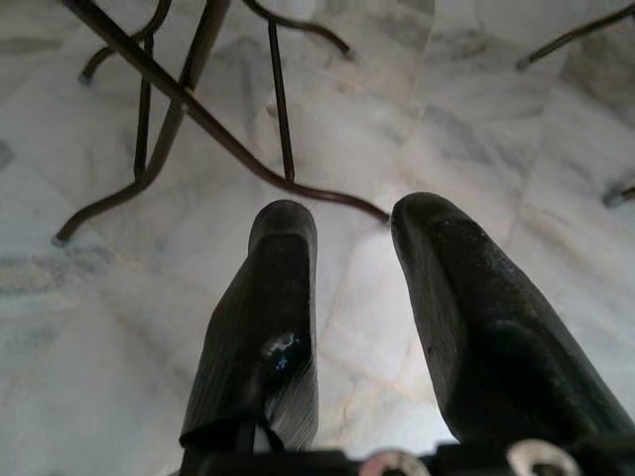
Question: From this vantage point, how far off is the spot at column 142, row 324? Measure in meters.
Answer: Its depth is about 0.73 m.

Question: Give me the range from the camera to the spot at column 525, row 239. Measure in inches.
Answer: That's 32 in.

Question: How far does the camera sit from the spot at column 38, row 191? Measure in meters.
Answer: Maybe 0.84 m.

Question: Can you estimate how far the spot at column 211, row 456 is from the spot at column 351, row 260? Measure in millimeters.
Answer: The distance is about 688 mm.

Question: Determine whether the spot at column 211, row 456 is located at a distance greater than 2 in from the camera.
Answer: yes

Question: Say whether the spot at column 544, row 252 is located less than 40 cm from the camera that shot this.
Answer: no

